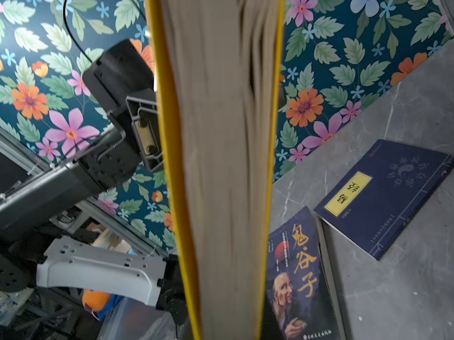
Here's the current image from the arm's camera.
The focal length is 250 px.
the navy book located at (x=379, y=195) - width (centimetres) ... 18.4
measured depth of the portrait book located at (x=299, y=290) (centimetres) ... 39.5
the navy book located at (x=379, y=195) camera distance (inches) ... 15.9
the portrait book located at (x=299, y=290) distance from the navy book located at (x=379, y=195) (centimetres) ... 19.5
